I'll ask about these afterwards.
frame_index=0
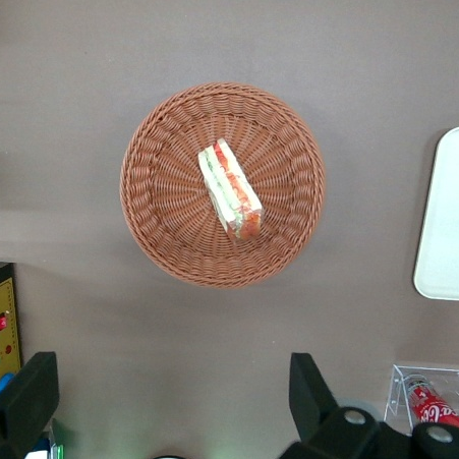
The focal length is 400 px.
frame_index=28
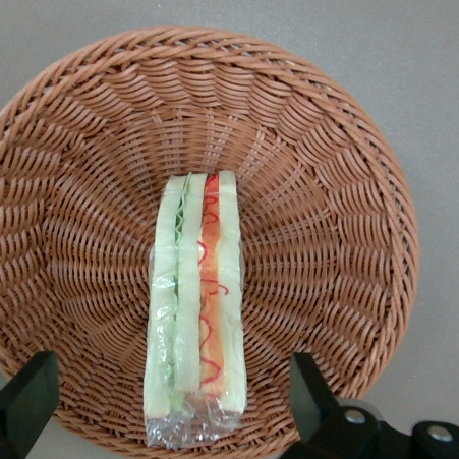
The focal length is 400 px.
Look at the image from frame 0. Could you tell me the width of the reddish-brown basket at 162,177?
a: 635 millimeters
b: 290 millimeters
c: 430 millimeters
b
